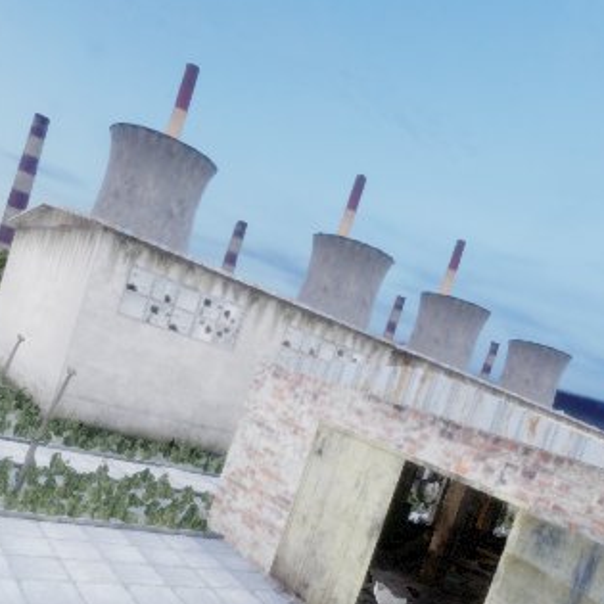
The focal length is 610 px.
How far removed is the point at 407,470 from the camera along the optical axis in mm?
20710

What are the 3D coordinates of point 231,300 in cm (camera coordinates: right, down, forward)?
(-313, 19, 2758)

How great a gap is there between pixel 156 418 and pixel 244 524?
11714mm

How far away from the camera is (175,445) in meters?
25.9

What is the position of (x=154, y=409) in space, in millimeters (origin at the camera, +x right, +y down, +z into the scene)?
(-6331, 4783, 25824)

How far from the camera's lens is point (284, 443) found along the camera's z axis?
15058 millimetres

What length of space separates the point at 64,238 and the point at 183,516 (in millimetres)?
17284

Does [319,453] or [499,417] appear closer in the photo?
[499,417]

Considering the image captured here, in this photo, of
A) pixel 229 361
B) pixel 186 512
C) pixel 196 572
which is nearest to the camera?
pixel 196 572

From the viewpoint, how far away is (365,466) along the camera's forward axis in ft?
41.6

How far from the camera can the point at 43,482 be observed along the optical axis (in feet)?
51.9

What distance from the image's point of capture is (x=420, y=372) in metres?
12.1

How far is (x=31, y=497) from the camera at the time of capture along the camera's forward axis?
45.2ft

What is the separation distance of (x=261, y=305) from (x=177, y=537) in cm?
1496

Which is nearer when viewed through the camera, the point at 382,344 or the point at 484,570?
the point at 484,570

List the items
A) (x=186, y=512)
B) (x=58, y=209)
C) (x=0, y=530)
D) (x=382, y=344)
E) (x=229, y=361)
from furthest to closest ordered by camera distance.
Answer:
1. (x=382, y=344)
2. (x=58, y=209)
3. (x=229, y=361)
4. (x=186, y=512)
5. (x=0, y=530)

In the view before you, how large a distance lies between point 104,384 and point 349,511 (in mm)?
15036

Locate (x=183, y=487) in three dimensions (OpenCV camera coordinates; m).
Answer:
(-4.06, 6.45, 20.05)

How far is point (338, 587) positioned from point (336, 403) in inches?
163

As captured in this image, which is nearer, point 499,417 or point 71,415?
point 499,417

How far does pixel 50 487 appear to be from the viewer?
1467cm

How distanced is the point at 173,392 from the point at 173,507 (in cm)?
1037

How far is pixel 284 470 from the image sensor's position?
48.2 ft
